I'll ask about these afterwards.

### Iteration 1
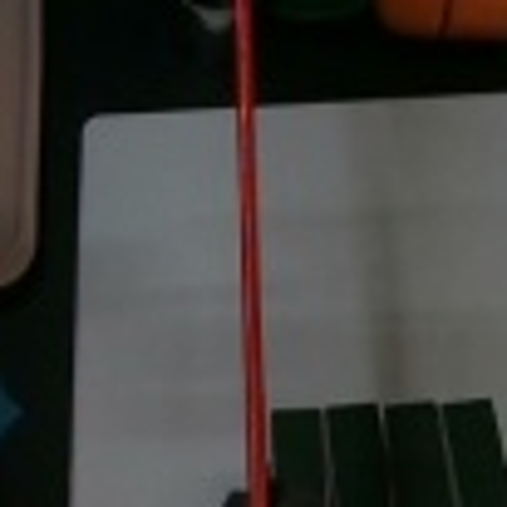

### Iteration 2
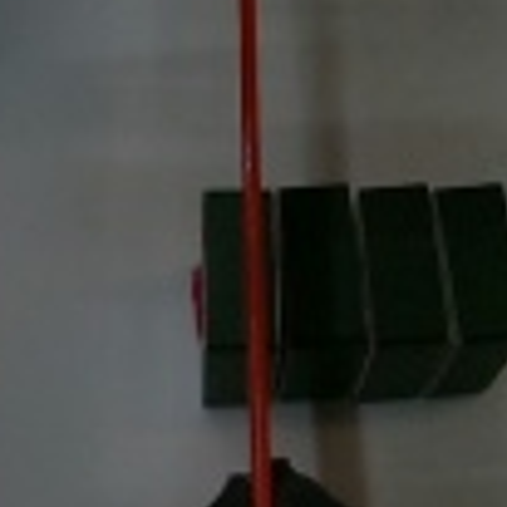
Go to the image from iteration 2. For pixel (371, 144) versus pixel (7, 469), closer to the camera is pixel (7, 469).
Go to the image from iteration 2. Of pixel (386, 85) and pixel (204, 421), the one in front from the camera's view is pixel (204, 421).
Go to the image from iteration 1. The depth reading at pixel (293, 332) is 34.0 cm.
